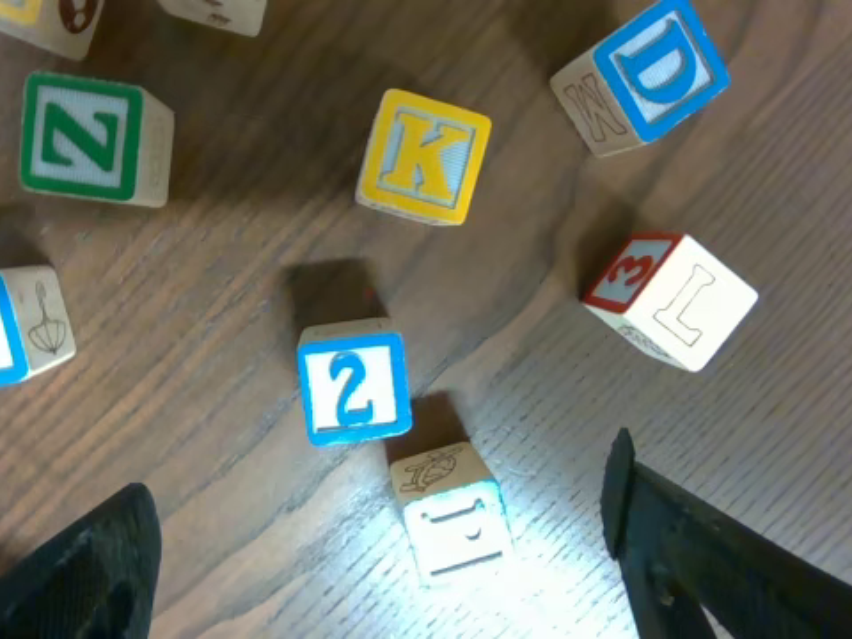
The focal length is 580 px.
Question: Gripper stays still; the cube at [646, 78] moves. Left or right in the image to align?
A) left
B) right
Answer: A

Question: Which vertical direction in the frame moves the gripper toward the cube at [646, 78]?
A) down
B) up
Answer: B

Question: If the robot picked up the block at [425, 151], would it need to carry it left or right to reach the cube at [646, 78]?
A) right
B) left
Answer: A

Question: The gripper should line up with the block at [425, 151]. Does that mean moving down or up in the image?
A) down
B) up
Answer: B

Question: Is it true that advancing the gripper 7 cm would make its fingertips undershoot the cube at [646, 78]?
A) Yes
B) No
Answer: A

